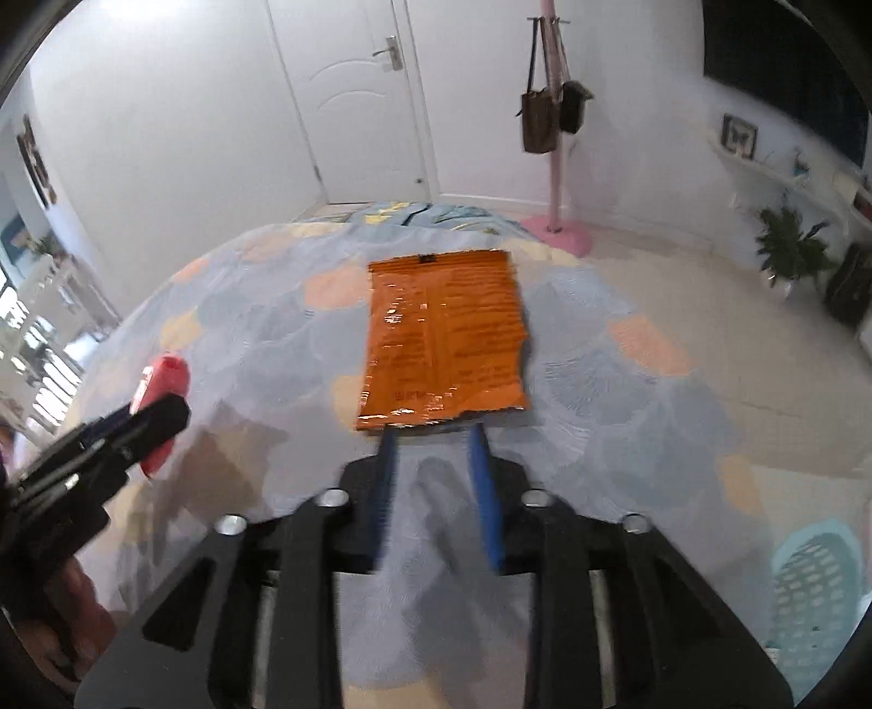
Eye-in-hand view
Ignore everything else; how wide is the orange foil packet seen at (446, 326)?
7.9 cm.

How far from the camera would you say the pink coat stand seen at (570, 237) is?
137.2 cm.

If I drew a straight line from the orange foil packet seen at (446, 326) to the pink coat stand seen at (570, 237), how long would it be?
144.7 cm.

